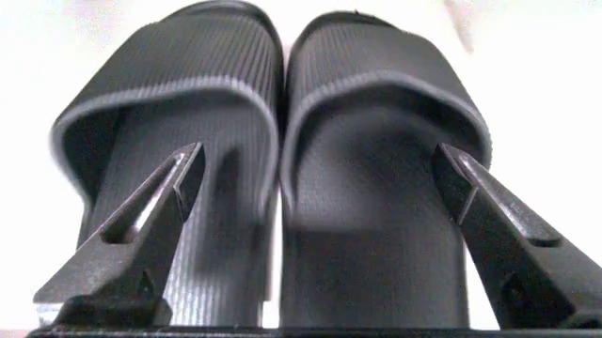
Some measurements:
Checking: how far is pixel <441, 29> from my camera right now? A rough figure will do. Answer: The camera is 0.21 m from pixel <441, 29>.
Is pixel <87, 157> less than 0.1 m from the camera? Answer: no
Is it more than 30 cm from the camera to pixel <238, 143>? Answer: no
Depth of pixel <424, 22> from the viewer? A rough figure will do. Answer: Looks like 0.21 m.
